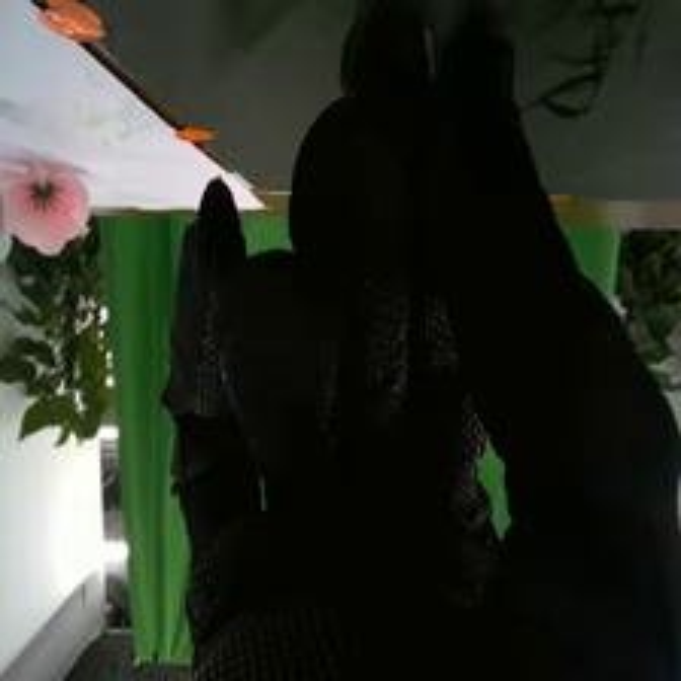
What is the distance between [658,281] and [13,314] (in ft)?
12.699

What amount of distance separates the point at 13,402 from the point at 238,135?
3094 mm

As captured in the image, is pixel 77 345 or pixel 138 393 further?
pixel 77 345

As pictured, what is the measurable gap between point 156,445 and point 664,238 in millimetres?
2451

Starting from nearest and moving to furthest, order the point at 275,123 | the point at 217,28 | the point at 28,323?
the point at 217,28
the point at 275,123
the point at 28,323

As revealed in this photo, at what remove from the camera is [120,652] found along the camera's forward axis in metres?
2.947

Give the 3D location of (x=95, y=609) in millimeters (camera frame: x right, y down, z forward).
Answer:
(-2268, 1399, 3110)

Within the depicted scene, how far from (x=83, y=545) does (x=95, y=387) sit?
105.7 cm

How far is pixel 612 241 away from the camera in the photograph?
1.171 metres

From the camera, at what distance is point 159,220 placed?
1324mm

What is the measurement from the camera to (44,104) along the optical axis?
0.165 m

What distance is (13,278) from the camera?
2297 millimetres

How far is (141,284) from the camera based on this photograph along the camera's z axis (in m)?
1.314

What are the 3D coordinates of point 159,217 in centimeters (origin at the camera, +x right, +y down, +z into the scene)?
(-71.3, -26.3, 132.3)

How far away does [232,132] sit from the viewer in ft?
0.621

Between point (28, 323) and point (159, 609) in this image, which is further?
point (28, 323)

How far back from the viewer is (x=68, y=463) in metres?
2.789

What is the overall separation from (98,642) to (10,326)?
1738 mm

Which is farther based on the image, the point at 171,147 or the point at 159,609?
the point at 159,609

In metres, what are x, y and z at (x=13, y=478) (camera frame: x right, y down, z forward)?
(-2.281, 0.549, 2.358)

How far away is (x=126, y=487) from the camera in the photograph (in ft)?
4.449

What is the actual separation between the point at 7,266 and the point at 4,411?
551 millimetres

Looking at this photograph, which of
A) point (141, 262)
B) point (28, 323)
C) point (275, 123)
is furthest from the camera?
point (28, 323)
